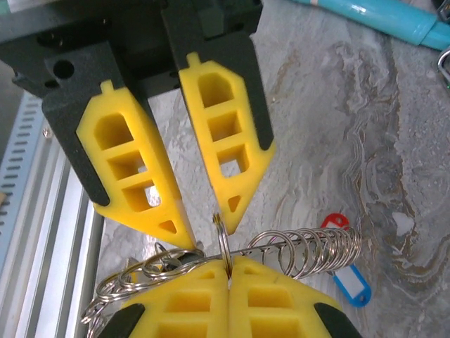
Operator: Is the blue key at (351, 285) out of reach for the gripper fingertips if they can only go 0.1 m in a straight line?
Robot: yes
Operator: To land on the red key at (335, 220), should the blue key at (351, 285) move up or down on screen?
Robot: up
Operator: State whether the fingertips appear to the right or left of the red key at (335, 220) in the image.
Robot: left
